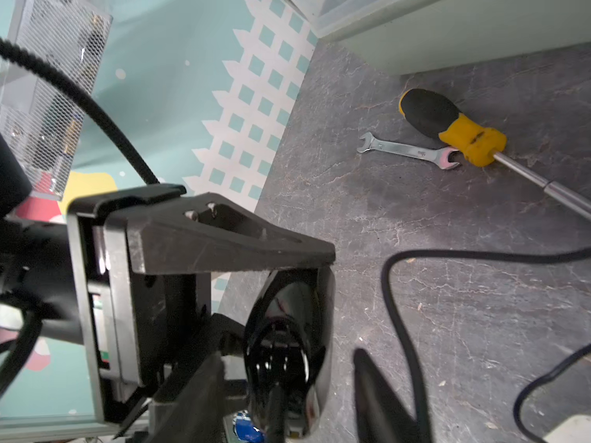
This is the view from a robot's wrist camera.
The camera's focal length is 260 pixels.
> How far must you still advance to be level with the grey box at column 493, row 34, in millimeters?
170mm
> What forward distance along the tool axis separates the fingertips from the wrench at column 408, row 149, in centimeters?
21.9cm
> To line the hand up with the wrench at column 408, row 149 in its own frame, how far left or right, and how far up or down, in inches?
Right: 5.0in / up: 1.3in
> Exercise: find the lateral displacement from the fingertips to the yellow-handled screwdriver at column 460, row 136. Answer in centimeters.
Right: 13.8cm
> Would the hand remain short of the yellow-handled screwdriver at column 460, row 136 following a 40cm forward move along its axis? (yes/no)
No
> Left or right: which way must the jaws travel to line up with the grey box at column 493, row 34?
Right
